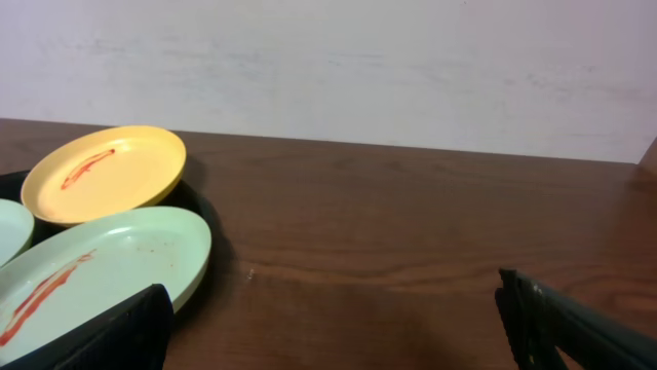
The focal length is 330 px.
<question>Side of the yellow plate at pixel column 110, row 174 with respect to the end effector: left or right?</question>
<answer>Left.</answer>
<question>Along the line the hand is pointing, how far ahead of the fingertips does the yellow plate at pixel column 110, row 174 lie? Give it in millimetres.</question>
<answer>Around 317 millimetres.</answer>
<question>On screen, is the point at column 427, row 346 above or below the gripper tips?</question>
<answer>Below.</answer>
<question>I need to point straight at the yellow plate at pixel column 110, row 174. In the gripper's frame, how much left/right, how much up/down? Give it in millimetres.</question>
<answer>278 millimetres left, then 94 millimetres down.</answer>
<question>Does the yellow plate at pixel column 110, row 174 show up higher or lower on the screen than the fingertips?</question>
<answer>Higher.</answer>
